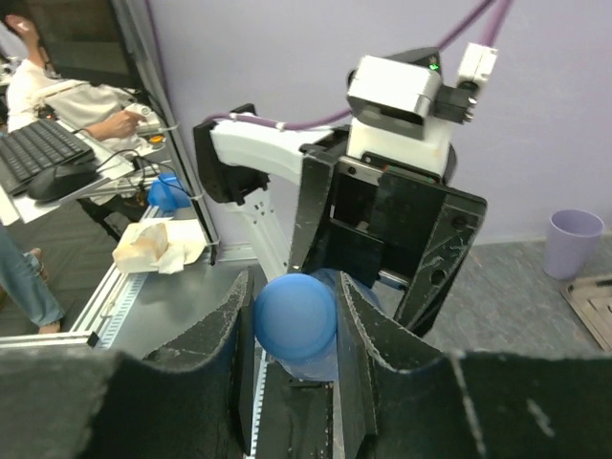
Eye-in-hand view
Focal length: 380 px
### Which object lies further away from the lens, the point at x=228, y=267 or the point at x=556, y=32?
The more distant is the point at x=228, y=267.

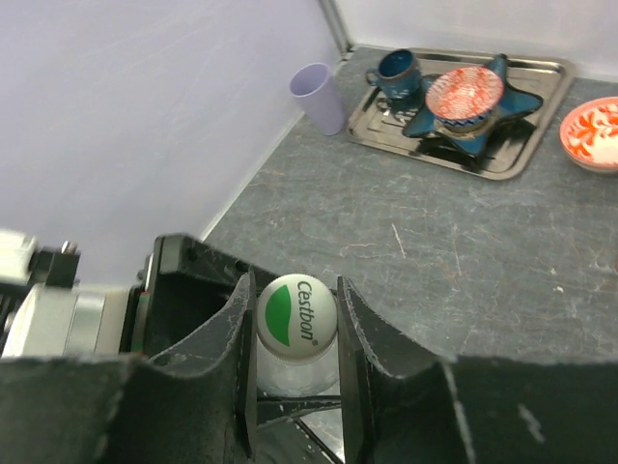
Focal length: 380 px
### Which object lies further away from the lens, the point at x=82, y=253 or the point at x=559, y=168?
The more distant is the point at x=82, y=253.

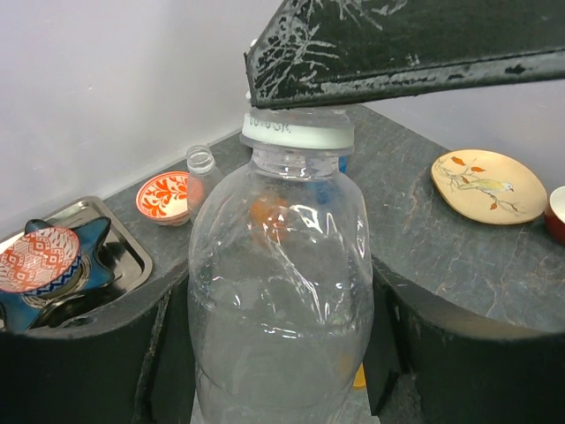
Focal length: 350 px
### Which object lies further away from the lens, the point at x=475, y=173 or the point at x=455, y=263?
The more distant is the point at x=475, y=173.

